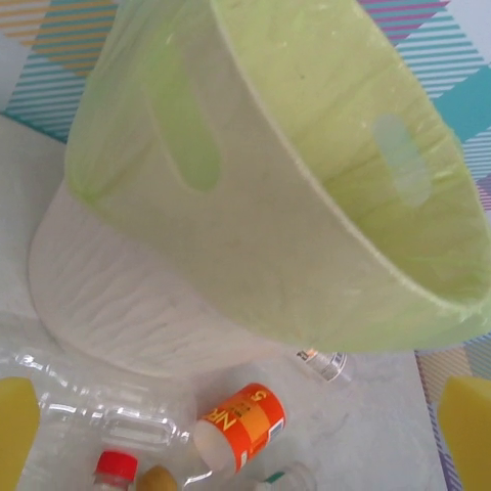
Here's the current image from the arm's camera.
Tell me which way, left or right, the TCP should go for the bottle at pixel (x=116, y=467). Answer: Left
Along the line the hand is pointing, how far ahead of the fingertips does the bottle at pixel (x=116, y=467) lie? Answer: Approx. 129 mm
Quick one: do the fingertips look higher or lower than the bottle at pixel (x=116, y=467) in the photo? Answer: Higher
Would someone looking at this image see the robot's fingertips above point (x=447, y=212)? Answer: No
